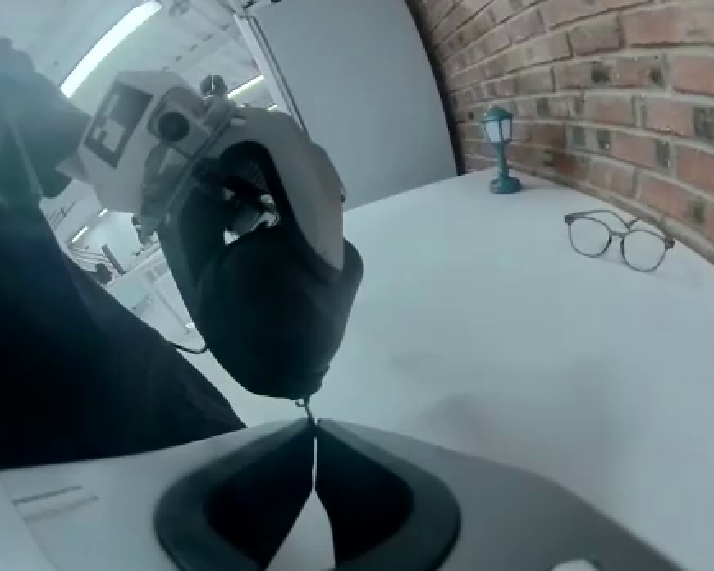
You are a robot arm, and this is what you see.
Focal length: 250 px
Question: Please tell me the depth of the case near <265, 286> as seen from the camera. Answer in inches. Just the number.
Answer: 3.4

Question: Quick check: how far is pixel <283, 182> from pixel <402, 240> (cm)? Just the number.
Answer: 37.9

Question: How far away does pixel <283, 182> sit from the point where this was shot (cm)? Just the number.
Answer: 10.3

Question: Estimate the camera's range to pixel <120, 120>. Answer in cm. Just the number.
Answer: 9.4

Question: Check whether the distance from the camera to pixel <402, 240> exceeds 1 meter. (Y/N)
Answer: N

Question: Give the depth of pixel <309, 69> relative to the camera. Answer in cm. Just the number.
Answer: 67.2

